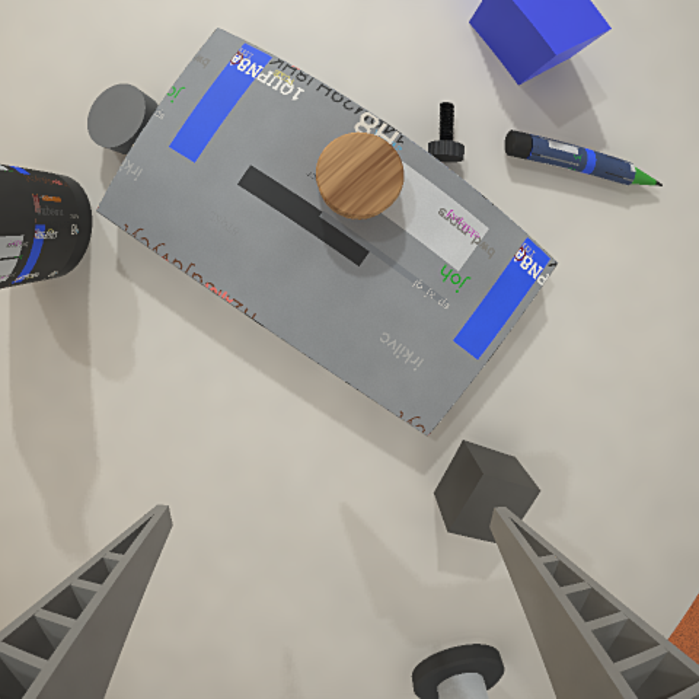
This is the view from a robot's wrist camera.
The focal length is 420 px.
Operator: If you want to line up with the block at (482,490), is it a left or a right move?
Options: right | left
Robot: right
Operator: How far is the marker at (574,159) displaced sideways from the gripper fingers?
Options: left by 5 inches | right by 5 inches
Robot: right by 5 inches
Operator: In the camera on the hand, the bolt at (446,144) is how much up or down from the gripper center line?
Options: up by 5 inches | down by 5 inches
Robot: up by 5 inches
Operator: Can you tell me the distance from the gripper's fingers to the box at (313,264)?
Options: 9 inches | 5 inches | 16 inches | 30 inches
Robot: 5 inches
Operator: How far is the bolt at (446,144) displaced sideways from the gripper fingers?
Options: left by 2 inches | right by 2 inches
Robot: right by 2 inches
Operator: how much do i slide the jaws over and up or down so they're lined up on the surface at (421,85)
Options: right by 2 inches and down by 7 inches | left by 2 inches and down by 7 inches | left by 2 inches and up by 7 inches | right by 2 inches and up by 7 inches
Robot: right by 2 inches and up by 7 inches
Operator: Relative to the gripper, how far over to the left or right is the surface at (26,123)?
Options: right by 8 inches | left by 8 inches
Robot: left by 8 inches
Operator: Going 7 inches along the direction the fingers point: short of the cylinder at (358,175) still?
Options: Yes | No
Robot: No
